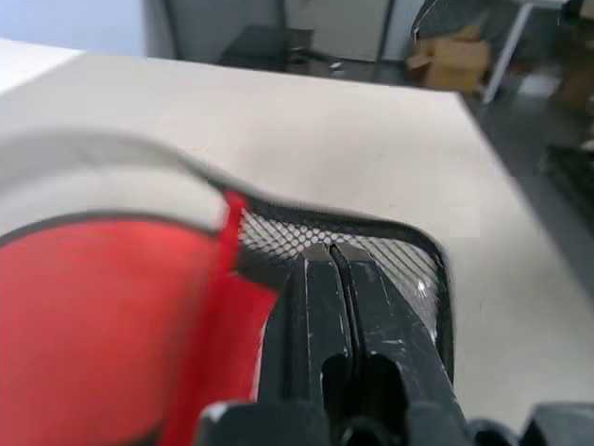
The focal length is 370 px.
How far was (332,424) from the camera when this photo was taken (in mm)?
64

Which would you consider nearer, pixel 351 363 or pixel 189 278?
pixel 351 363

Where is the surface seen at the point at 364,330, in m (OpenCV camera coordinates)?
(0.011, 0.018, 0.064)

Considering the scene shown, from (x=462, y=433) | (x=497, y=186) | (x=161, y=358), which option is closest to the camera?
(x=462, y=433)

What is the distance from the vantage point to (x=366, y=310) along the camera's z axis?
0.067m

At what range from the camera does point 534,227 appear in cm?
32.6

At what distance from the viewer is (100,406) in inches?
6.75

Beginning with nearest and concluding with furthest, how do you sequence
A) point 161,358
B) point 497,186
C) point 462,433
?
point 462,433 < point 161,358 < point 497,186

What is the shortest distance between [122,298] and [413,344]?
0.620ft

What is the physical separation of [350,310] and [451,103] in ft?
1.823

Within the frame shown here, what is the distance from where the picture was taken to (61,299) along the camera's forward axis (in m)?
0.207

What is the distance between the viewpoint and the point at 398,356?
0.198 feet

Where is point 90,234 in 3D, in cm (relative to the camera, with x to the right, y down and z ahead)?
(-13.1, 0.7, 23.4)

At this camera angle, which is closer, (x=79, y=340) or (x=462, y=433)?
(x=462, y=433)

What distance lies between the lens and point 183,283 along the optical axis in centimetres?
21.7

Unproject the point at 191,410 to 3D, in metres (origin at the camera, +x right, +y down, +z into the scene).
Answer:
(-0.048, 0.085, 0.168)

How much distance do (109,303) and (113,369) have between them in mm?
39

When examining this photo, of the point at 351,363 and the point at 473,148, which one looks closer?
the point at 351,363

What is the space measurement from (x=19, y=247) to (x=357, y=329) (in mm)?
241

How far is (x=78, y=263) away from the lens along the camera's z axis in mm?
220

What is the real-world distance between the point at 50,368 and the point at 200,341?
75 millimetres

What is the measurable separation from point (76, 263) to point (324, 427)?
21.6 cm

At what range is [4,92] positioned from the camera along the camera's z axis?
0.452 meters
